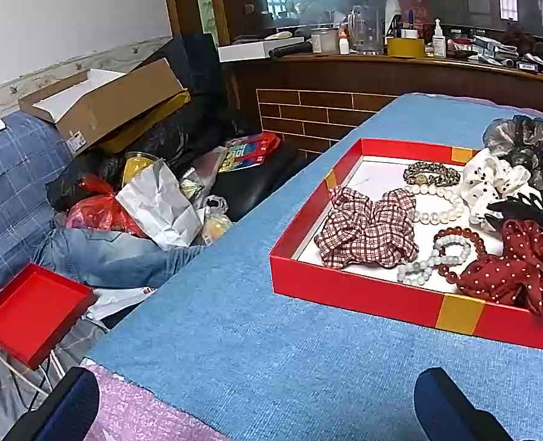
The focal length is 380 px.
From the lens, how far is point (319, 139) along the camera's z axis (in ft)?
3.955

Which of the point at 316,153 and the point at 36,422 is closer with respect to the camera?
the point at 36,422

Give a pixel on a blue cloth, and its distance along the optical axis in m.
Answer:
(274, 360), 0.202 m

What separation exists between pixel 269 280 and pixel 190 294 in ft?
0.192

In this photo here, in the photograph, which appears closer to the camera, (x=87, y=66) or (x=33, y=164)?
(x=33, y=164)

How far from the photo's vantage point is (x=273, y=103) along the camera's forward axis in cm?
126.5

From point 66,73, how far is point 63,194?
2.150 ft

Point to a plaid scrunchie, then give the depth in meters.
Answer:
(368,229), 0.258 meters

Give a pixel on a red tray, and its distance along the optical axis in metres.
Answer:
(461, 308), 0.190 metres

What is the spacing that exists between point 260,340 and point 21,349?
0.696 meters

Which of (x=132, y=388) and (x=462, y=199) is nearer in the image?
(x=132, y=388)

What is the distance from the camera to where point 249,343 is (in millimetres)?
216

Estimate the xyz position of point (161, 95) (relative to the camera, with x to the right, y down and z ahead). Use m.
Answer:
(-0.320, -0.379, 1.044)

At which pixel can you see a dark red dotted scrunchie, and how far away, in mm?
[525, 269], 184 mm

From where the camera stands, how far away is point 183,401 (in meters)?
0.179

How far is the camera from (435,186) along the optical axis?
0.345 m

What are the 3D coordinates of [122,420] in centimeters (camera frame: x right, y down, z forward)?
(-8.2, 10.8, 17.2)

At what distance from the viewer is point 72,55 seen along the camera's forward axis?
125.8 cm

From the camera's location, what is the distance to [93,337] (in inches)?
27.04

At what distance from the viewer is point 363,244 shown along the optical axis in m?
0.248

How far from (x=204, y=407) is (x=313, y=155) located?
1.137 m
